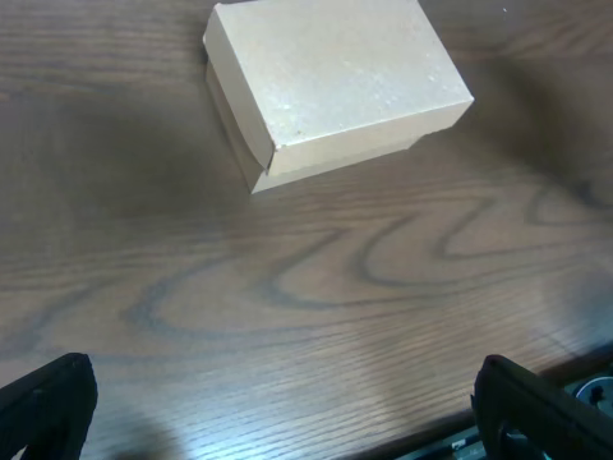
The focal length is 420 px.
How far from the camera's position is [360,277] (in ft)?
1.35

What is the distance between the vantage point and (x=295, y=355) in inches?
14.63

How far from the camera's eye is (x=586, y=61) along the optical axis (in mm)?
608

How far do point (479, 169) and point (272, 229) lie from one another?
26.3 cm

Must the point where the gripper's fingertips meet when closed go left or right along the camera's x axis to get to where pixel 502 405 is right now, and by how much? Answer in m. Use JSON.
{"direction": "right", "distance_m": 0.047}

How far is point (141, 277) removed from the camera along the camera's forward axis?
1.142ft

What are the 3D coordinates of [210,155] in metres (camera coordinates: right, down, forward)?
(-0.094, -0.072, 0.397)

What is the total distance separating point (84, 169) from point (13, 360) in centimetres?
16.6

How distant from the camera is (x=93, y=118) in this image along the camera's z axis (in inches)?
14.63

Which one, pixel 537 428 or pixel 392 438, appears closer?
pixel 537 428

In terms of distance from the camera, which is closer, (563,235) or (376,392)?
(376,392)

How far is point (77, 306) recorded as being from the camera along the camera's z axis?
0.33m

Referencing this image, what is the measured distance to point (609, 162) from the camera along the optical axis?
0.56 m

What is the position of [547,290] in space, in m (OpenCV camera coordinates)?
(0.268, 0.068, 0.477)

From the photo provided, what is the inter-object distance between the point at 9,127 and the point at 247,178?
0.701 feet

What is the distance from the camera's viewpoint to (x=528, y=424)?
7.9cm

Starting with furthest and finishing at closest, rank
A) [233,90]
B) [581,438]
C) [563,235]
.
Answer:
1. [563,235]
2. [233,90]
3. [581,438]

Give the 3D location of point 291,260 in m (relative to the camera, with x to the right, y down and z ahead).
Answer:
(-0.015, 0.028, 0.394)

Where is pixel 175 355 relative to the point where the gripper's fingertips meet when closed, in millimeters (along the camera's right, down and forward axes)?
(-103, 71, 246)

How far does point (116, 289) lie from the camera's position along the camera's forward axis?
340mm

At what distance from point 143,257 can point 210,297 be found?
6.7cm

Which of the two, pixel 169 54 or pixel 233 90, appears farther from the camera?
pixel 169 54

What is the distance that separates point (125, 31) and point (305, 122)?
234 millimetres

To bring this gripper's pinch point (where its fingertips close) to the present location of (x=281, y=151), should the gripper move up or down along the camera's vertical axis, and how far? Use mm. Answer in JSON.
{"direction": "up", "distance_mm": 92}

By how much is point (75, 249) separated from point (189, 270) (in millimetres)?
96

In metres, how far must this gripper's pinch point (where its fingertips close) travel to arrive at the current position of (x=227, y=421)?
0.28

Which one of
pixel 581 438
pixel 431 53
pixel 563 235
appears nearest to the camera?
pixel 581 438
